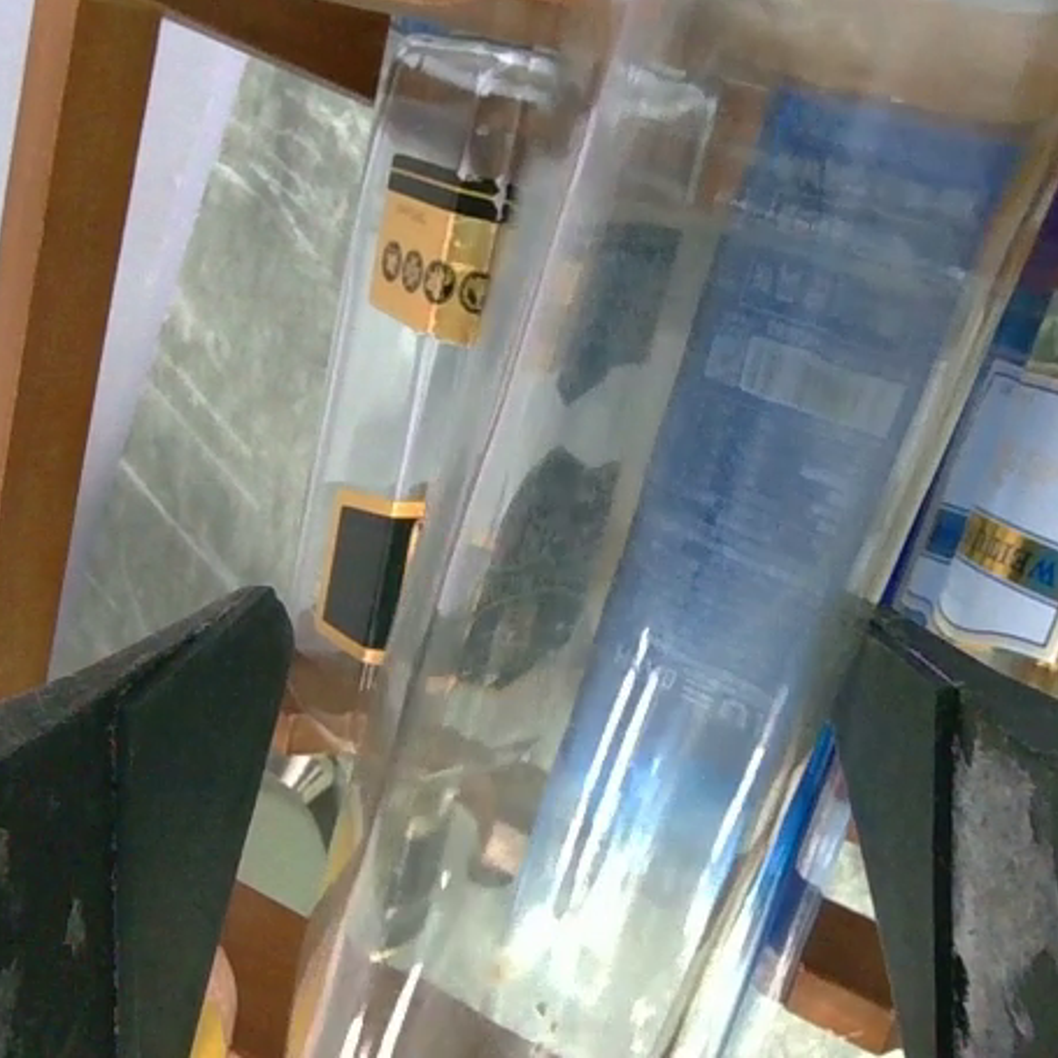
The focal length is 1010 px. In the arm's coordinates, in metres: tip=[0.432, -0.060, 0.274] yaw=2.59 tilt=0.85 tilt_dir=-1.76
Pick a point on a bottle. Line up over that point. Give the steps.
Bottle: pixel (612, 661)
Where the gripper would land: (553, 621)
Error right in the picture ≈ 0.016 m
Error up in the picture ≈ -0.001 m
Picture right, in the arm's axes = (cos(yaw), sin(yaw)) = (cos(2.59), sin(2.59)) = (-0.852, 0.524)
Picture up, in the arm's axes = (-sin(yaw), cos(yaw)) = (-0.524, -0.852)
Move = error right × picture right + error up × picture up = 0.016 × (-0.852, 0.524) + (-0.001) × (-0.524, -0.852) = (-0.013, 0.009) m
Goal = tip + move = (0.432, -0.060) + (-0.013, 0.009) = (0.419, -0.051) m
Distance to move = √((-0.013)² + 0.009²) = 0.016 m
Lined up already (within 0.02 m)? 0.016 < 0.02, so yes
